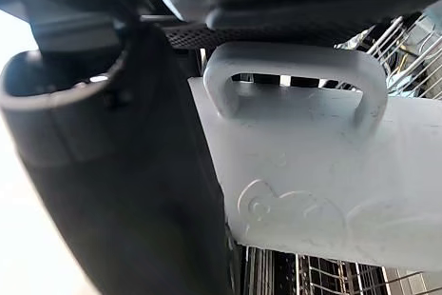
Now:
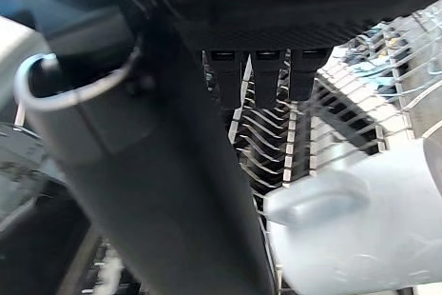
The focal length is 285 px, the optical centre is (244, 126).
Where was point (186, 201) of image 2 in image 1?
on the gripper
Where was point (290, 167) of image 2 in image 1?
hidden
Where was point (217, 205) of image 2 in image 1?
on the gripper
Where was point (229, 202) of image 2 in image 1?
on the gripper
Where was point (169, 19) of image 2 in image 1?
on the gripper
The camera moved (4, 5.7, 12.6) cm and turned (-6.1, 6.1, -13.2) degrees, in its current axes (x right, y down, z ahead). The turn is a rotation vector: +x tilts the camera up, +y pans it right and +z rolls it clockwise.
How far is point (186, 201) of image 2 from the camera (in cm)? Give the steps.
Match in image 1: it moves with the camera, so can't triangulate
Estimated depth ≈ 6.1 cm
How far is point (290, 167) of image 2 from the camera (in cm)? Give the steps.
Match in image 1: hidden, so can't triangulate
Estimated depth ≈ 41.4 cm
